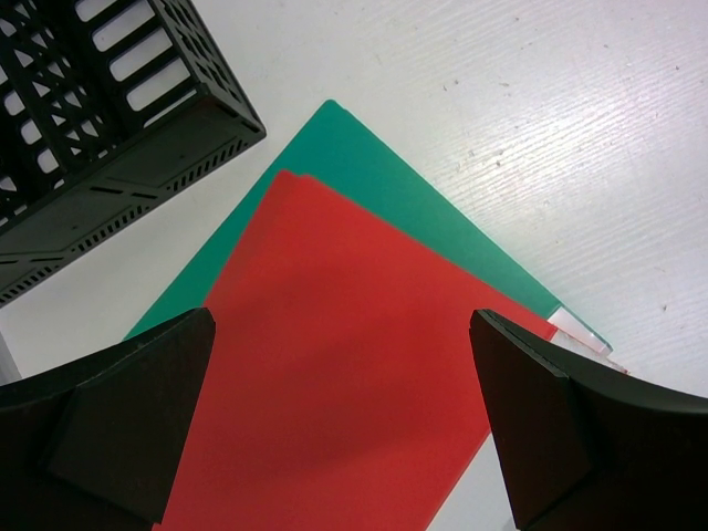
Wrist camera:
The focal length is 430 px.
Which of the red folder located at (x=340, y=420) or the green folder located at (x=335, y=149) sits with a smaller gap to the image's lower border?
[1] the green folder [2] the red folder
2
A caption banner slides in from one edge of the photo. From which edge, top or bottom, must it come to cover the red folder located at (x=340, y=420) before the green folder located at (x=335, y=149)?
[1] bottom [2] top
1
